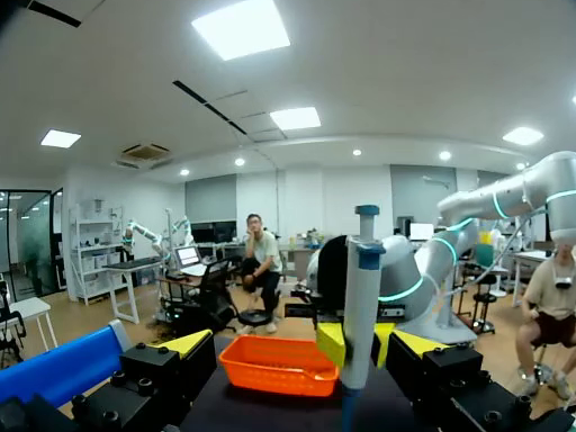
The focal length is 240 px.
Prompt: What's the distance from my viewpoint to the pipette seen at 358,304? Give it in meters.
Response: about 0.153 meters

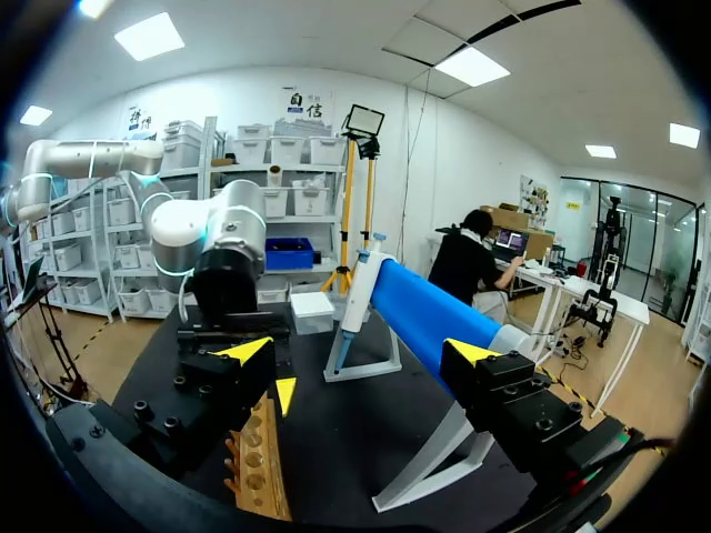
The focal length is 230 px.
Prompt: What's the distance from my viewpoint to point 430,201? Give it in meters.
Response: about 2.759 meters

